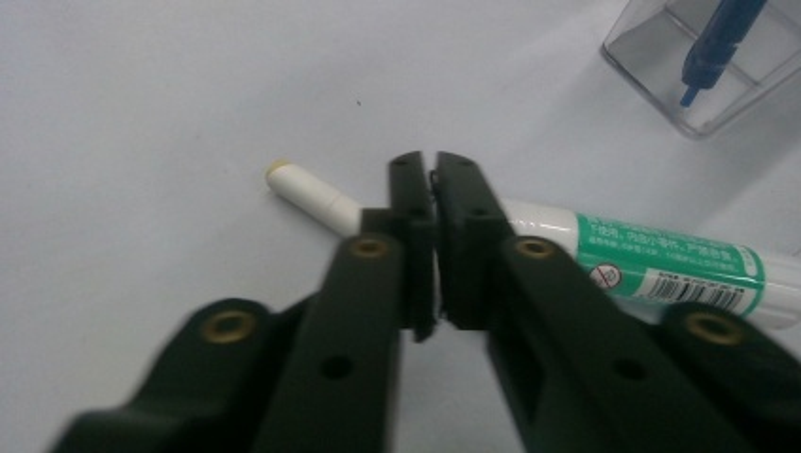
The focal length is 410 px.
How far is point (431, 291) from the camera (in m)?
0.086
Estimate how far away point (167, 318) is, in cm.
14.0
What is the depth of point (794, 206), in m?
0.158
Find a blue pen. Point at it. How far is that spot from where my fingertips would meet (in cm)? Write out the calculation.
Where the fingertips would meet: at (418, 208), depth ~ 10.8 cm
Blue pen: at (711, 70), depth ~ 15.2 cm
Ahead = object depth - fingertip depth = 15.2 - 10.8 = 4.4 cm
Right of the fingertips ~ 11.2 cm
Down from the fingertips ~ -5.4 cm
Distance = sqrt(ahead**2 + right**2 + down**2) = sqrt(4.4**2 + 11.2**2 + (-5.4)**2) = 13.2 cm
